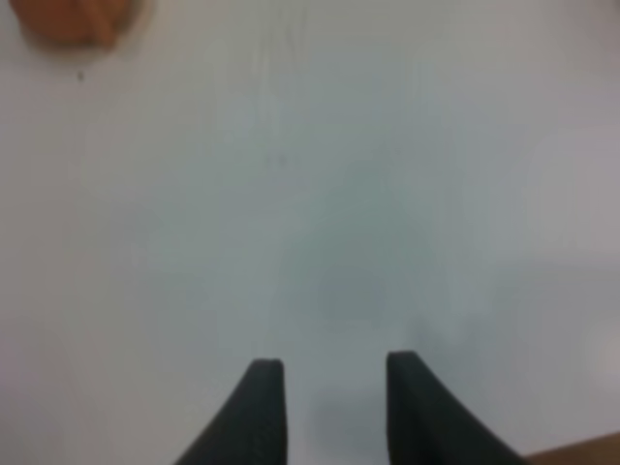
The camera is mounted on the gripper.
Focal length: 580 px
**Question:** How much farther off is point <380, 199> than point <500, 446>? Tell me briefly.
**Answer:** Approximately 314 mm.

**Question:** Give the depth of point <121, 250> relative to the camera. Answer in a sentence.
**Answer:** It's about 395 mm away.

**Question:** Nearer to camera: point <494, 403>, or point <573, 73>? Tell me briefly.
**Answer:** point <494, 403>

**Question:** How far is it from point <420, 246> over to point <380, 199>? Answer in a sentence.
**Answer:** The distance is about 44 mm.

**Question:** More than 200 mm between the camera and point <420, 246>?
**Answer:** Yes.

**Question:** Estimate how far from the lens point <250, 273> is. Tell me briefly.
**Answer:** 381 mm from the camera.

